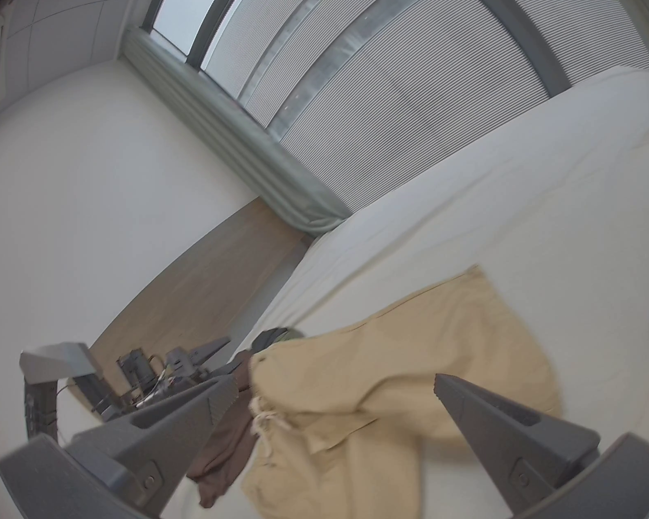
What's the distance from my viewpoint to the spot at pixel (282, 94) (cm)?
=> 104.2
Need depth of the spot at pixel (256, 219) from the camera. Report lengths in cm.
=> 125.7
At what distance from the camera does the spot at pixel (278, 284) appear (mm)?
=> 1162
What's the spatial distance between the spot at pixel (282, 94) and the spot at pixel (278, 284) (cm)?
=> 109.3
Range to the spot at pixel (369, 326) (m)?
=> 0.356
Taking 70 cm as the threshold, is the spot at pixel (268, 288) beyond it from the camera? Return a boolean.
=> True
